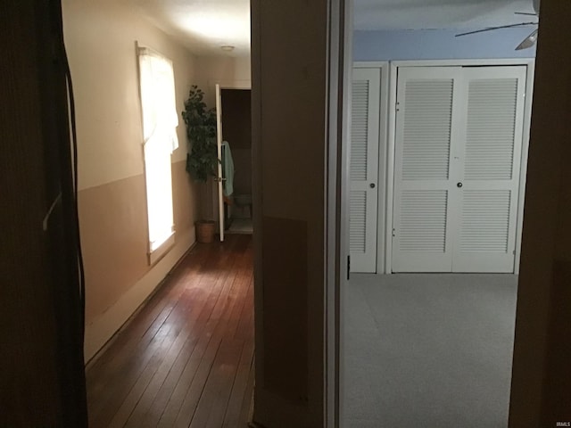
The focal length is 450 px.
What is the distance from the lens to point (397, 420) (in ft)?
7.48

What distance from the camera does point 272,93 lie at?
1850 millimetres

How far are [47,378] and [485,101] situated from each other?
458 centimetres

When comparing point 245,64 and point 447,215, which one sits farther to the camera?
point 245,64

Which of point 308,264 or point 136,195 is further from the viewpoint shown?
point 136,195

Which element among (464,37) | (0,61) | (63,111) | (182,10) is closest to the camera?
(0,61)

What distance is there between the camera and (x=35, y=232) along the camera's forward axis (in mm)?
1162

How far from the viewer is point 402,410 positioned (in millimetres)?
2365

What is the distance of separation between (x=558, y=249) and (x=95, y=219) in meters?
2.76

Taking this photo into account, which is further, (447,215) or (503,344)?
(447,215)

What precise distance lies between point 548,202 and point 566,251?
0.24 ft

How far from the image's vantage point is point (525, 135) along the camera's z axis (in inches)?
179

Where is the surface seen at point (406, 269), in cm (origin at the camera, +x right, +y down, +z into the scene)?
(131, 61, 484)

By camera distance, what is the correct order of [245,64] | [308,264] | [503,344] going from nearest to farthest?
[308,264] < [503,344] < [245,64]

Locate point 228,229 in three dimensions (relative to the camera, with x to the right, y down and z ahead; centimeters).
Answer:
(-85, 23, 664)

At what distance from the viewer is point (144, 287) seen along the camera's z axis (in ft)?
12.6

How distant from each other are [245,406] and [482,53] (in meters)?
4.10

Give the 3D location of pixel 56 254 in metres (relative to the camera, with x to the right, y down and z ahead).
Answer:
(-0.64, 0.11, 1.25)

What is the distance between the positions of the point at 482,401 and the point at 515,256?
9.10 feet

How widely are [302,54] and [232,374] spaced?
74.2 inches

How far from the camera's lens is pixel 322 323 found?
1.82 metres

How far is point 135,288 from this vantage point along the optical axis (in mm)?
3609

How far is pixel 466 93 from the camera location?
4.55 meters
